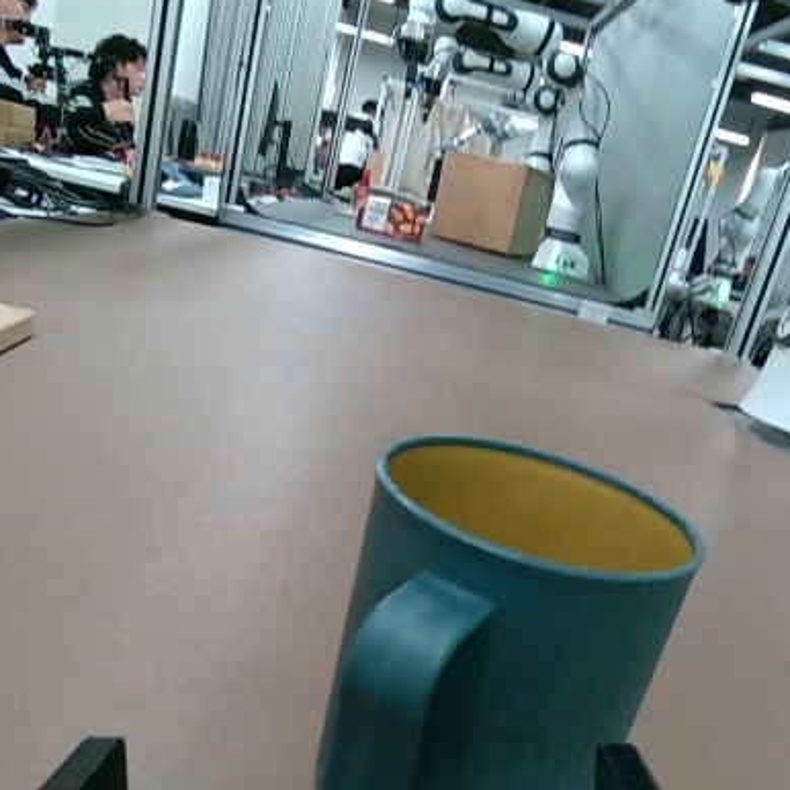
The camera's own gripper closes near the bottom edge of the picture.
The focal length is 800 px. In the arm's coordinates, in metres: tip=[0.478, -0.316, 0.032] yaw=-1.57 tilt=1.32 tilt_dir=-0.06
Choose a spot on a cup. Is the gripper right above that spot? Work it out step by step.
Cup: at (502, 674)
Spot straight below the gripper: (363, 756)
Error right in the image ~ 0.023 m
Error up in the image ~ -0.001 m
Image right, in the arm's axes = (cos(yaw), sin(yaw)) = (cos(-1.57), sin(-1.57)) = (0.001, -1.000)
Image up, in the arm's axes = (-sin(yaw), cos(yaw)) = (1.000, 0.001)
Move = error right * image right + error up * image up = 0.023 * (0.001, -1.000) + (-0.001) * (1.000, 0.001) = (-0.001, -0.023) m
New position = tip + move = (0.478, -0.316) + (-0.001, -0.023) = (0.477, -0.339) m
Length of the move = sqrt((-0.001)**2 + (-0.023)**2) = 0.023 m
Lined up (within 0.02 m)? 0.023 >= 0.02, so no
